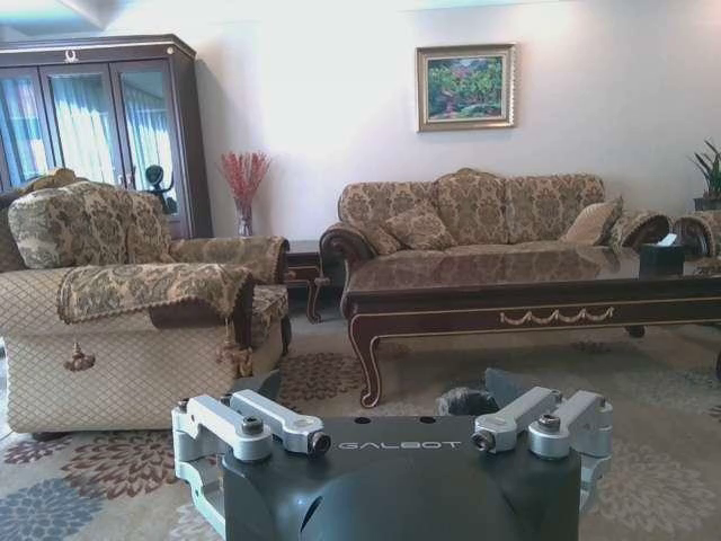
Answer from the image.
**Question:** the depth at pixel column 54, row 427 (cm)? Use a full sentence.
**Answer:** In this image, the depth of pixel column 54, row 427 is roughly 165.9 cm.

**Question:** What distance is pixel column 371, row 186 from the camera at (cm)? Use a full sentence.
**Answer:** In camera coordinates, pixel column 371, row 186 has a depth of 347.7 cm.

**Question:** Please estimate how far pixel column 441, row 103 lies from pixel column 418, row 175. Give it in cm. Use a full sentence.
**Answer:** The distance from pixel column 441, row 103 to pixel column 418, row 175 is 59.9 cm.

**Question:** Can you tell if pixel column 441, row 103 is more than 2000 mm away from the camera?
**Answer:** Yep

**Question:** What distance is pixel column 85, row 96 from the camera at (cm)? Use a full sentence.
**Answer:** The distance between the lens and pixel column 85, row 96 is 327.9 cm.

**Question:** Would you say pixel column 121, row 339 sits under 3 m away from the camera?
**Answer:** Yep

